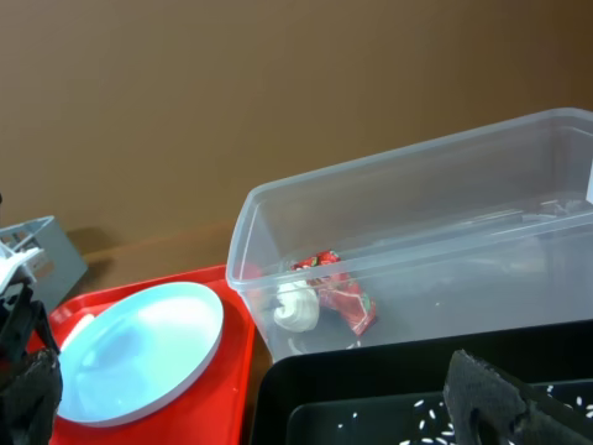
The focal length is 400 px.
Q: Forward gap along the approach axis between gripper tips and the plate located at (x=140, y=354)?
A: 24.5 centimetres
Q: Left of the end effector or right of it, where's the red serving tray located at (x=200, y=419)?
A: left
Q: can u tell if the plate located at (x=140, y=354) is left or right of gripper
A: left
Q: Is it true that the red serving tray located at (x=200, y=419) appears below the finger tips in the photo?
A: yes
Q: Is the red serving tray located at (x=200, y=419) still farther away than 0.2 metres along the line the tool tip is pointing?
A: no
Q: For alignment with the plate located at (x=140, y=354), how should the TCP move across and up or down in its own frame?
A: left 11.8 centimetres, down 22.4 centimetres
